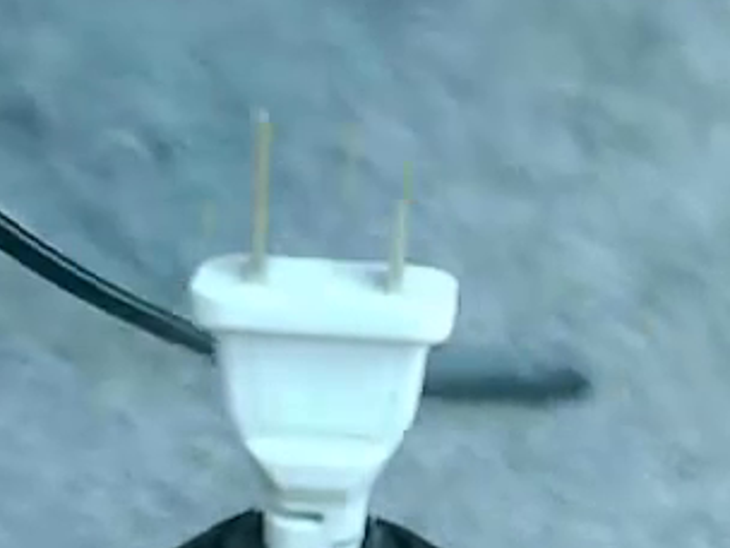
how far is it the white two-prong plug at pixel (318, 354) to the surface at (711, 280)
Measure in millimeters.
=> Looks like 91 millimeters.
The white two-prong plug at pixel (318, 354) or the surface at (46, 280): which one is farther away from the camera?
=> Looks like the surface at (46, 280).
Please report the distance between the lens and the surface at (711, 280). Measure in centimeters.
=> Approximately 17.4 centimeters.
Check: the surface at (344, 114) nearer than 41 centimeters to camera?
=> yes
